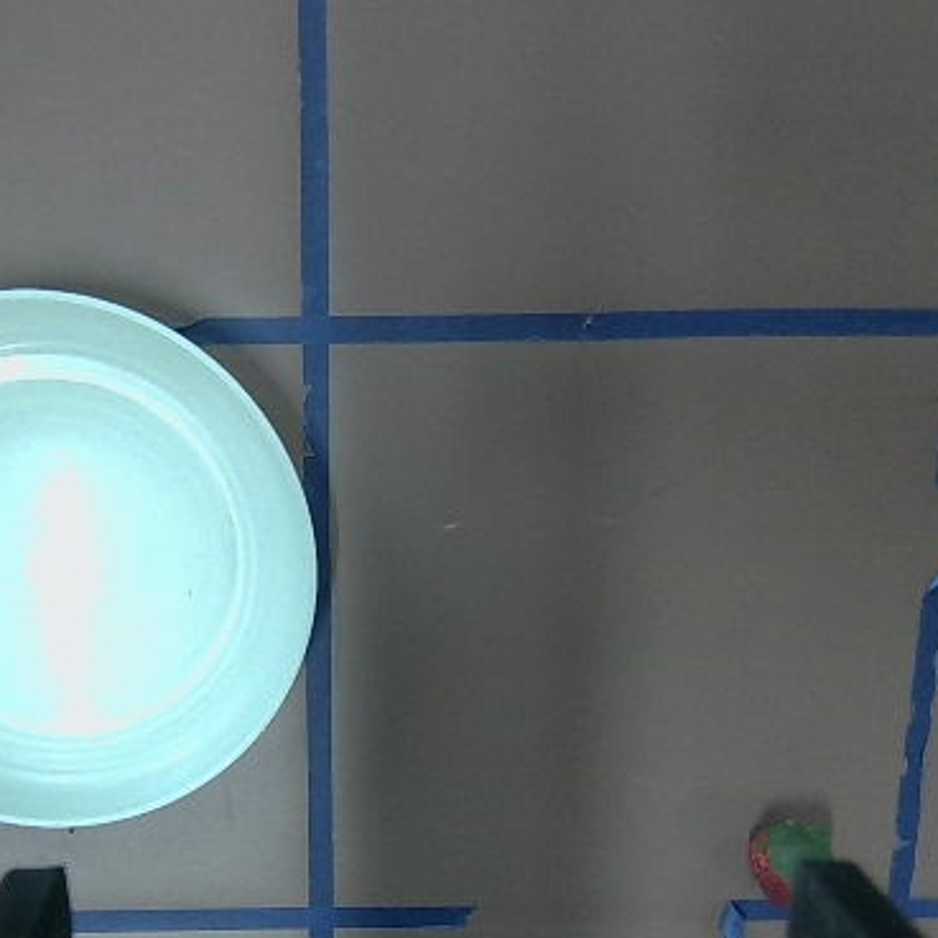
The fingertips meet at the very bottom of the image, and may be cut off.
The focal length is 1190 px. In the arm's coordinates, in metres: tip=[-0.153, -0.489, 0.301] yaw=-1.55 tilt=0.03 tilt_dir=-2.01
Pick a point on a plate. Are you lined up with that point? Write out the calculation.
Plate: pixel (42, 544)
Spot straight below the gripper: (370, 535)
Gap right in the image ≈ -0.123 m
Gap up in the image ≈ 0.001 m
Image right, in the arm's axes = (cos(yaw), sin(yaw)) = (cos(-1.55), sin(-1.55)) = (0.021, -1.000)
Image up, in the arm's axes = (-sin(yaw), cos(yaw)) = (1.000, 0.021)
Move = gap right × image right + gap up × image up = -0.123 × (0.021, -1.000) + 0.001 × (1.000, 0.021) = (-0.002, 0.123) m
Goal = tip + move = (-0.153, -0.489) + (-0.002, 0.123) = (-0.155, -0.366) m
Distance to move = √((-0.002)² + 0.123²) = 0.123 m
Lined up (within 0.02 m)? 0.123 ≥ 0.02, so no
